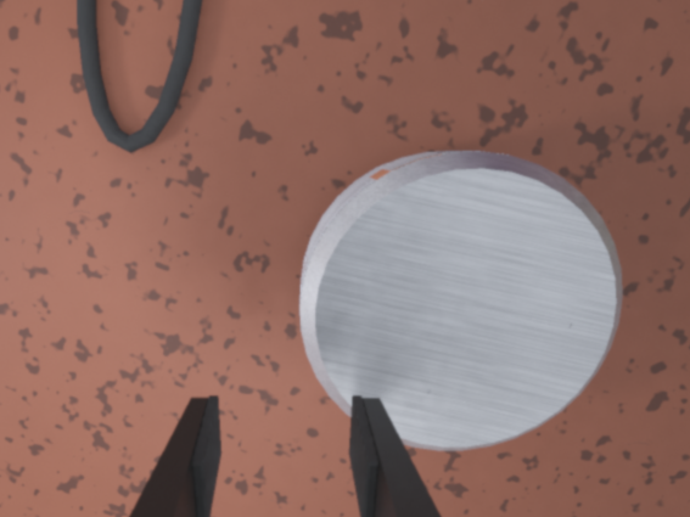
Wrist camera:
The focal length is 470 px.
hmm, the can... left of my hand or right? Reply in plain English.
Right, judging by the image.
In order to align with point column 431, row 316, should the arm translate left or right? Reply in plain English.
right
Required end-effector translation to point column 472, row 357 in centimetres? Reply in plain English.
The move is 5.0 centimetres right, 0.9 centimetres up and 1.6 centimetres forward.
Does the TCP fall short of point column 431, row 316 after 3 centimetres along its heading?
no
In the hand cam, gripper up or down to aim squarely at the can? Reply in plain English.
The gripper should go up.
